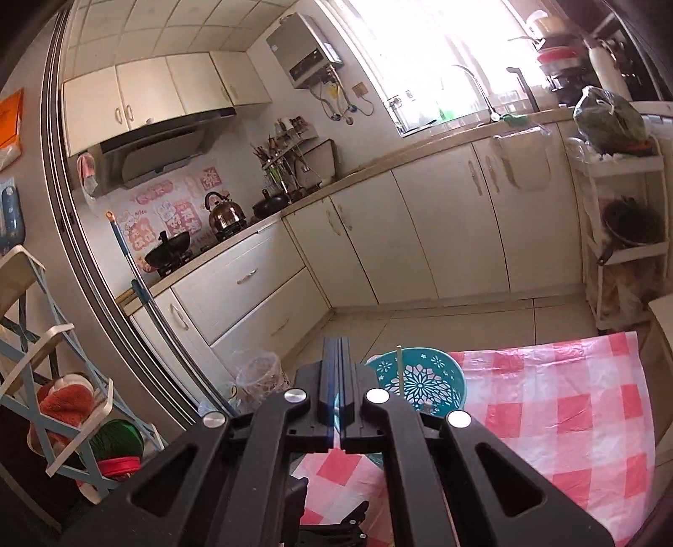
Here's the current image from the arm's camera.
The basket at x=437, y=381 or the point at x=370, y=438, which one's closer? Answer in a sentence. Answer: The point at x=370, y=438 sits closer.
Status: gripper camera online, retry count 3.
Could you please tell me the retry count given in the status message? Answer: The retry count is 3.
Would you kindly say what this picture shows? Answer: It shows a kitchen with cream cabinets, seen from behind a dark gripper that is over a teal patterned container on a checked cloth.
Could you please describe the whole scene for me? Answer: This is a home kitchen with pale cabinets along the walls, a range hood over the stove and a bright window above the sink. A red-and-white checked cloth is spread out in the foreground with a teal container on it, and the dark arms of a gripper reach in from the bottom. A folding step ladder stands on the left, and a white shelf rack holding various items is on the right.
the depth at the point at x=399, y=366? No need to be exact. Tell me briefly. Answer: Somewhere near 0.27 metres.
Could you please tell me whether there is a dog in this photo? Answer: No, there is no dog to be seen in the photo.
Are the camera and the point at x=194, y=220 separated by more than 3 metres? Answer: No
